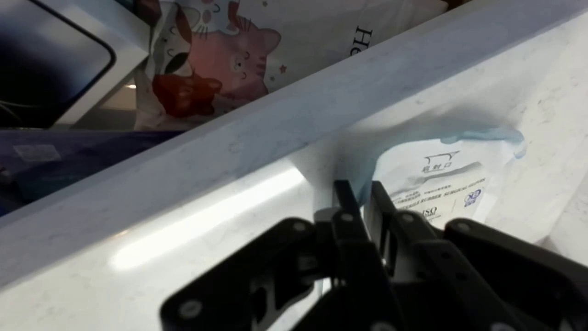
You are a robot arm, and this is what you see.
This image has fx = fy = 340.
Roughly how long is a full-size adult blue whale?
About 25 to 30 metres
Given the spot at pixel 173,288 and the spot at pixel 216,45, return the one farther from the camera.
spot at pixel 216,45
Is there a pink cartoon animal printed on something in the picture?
Yes, there is
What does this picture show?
A black gripper reaches towards a white packet with a pale blue edge beside a pale divider, with a cartoon-printed bag and other items on the far side.
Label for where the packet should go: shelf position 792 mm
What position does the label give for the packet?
792 mm
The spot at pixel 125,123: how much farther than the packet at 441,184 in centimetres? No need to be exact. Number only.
6
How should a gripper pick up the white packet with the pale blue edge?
Pinch it gently, without tearing it
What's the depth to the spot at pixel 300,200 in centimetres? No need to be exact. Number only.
17
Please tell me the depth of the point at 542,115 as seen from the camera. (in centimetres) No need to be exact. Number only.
21
